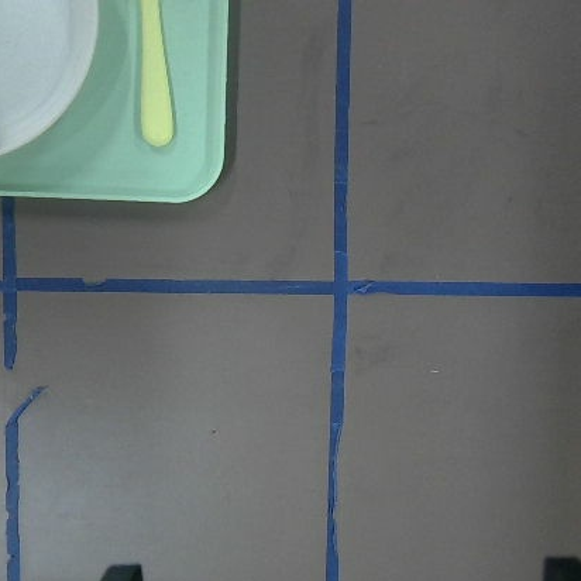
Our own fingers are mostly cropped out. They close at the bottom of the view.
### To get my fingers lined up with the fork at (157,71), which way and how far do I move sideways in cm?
From here, 11.1 cm left.

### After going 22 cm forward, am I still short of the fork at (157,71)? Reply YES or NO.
YES.

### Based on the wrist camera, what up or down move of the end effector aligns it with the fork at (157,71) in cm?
Just 21.9 cm up.

